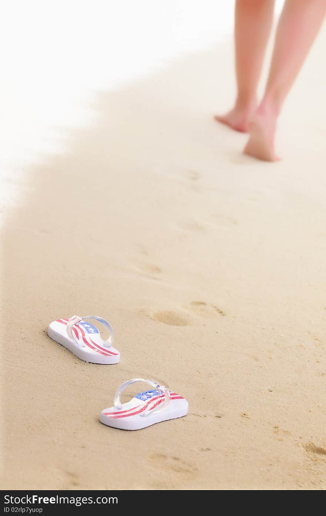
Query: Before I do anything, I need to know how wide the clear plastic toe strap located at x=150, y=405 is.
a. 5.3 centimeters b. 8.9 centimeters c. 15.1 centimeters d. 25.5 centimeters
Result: b
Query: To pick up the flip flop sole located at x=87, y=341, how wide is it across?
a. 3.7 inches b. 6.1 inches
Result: a
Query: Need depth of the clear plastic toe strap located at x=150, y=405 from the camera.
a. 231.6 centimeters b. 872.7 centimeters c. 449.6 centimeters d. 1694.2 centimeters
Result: a
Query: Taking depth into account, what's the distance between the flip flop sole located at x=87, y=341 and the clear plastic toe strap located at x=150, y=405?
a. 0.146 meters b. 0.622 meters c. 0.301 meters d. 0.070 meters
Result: c
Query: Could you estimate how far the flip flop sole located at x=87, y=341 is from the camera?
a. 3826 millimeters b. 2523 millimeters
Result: b
